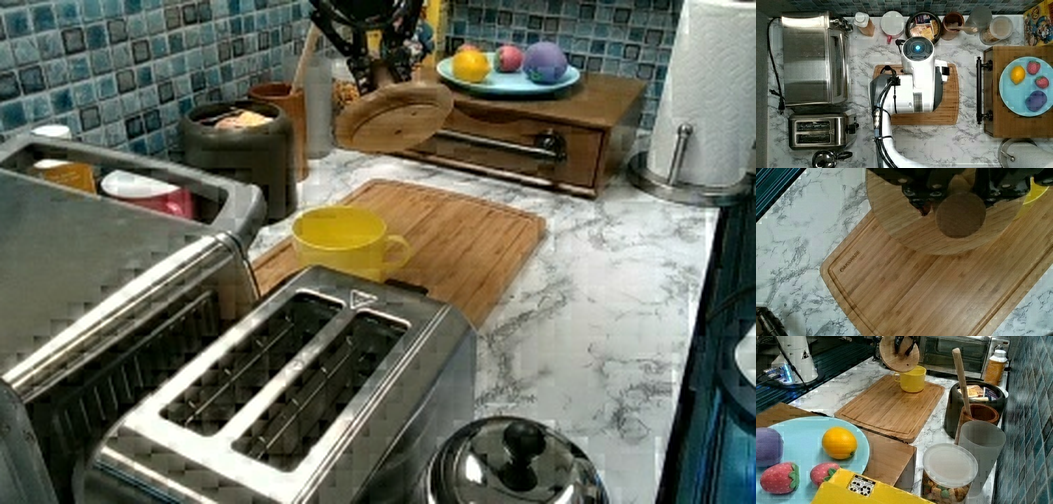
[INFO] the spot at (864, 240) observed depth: 16 inches.
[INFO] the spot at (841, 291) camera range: 15 inches.
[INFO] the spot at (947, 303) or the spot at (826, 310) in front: The spot at (947, 303).
